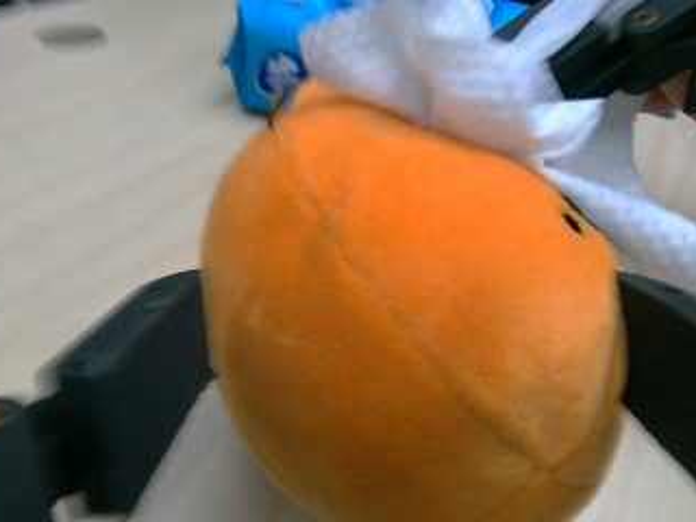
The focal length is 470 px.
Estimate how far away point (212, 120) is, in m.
0.306
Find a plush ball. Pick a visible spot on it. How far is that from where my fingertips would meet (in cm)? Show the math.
Where the fingertips would meet: pixel (401, 292), depth ≈ 11.4 cm
Plush ball: pixel (414, 303), depth ≈ 7.2 cm
Ahead = object depth - fingertip depth = 7.2 - 11.4 = -4.2 cm
Right of the fingertips ≈ -0.2 cm
Down from the fingertips ≈ -0.1 cm
Total distance = √(ahead² + right² + down²) = √((-4.2)² + (-0.2)² + (-0.1)²) = 4.2 cm
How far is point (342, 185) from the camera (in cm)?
8.9
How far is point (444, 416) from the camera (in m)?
0.070
